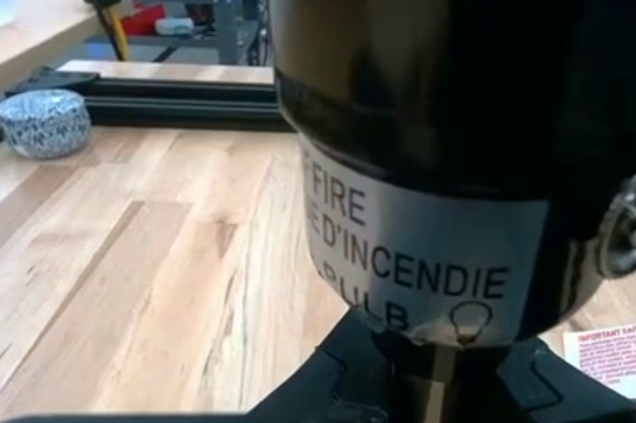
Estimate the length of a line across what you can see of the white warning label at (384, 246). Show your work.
True span ≈ 2.9 cm
Endpoints: (307, 226), (527, 283)
Span in the image = sqrt((527 - 307)^2 + (283 - 226)^2) = 227 px
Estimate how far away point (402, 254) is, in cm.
6.1
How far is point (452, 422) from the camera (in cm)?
7.7
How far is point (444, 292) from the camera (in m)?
0.062
